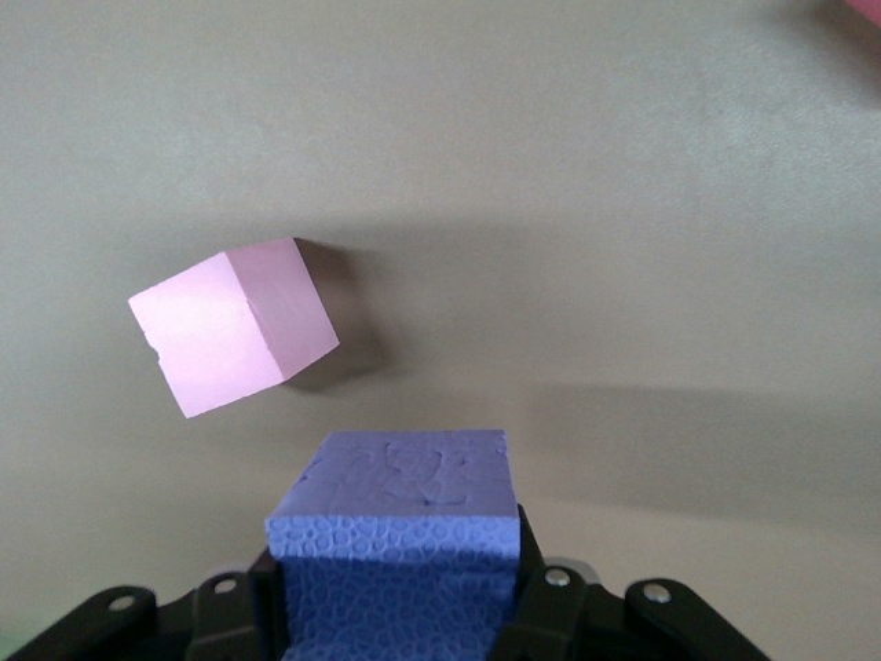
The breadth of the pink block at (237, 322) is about 3.2 inches.
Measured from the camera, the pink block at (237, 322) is 9.1 inches away.
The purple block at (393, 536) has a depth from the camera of 4.5 inches.
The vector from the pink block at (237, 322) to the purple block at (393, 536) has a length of 5.9 inches.
